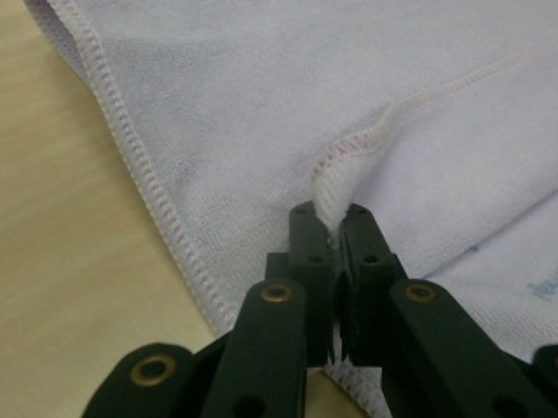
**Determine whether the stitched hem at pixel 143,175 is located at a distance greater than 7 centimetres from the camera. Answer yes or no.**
yes

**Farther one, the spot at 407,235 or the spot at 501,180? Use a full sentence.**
Given the spot at 407,235 and the spot at 501,180, the farther one from the lens is the spot at 501,180.

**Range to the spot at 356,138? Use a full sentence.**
Relative to the camera, the spot at 356,138 sits at a depth of 12.9 centimetres.

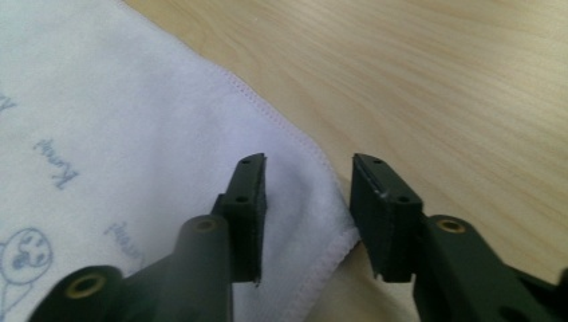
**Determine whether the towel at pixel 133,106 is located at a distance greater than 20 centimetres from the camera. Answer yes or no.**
no

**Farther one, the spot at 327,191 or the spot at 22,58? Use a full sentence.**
Given the spot at 327,191 and the spot at 22,58, the farther one from the lens is the spot at 22,58.

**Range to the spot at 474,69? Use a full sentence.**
Relative to the camera, the spot at 474,69 sits at a depth of 14.0 centimetres.

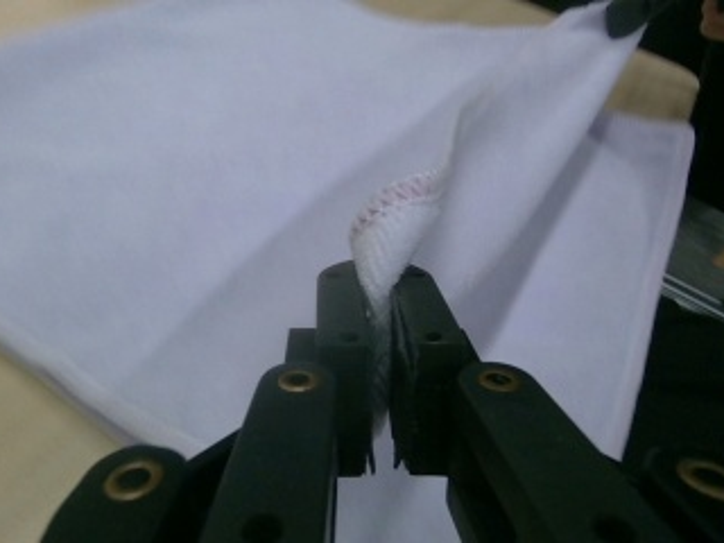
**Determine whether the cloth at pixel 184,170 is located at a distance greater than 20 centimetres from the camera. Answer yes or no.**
yes

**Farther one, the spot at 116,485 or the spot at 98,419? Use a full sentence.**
Given the spot at 116,485 and the spot at 98,419, the farther one from the lens is the spot at 98,419.

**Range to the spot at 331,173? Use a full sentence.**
Relative to the camera, the spot at 331,173 sits at a depth of 29.9 centimetres.

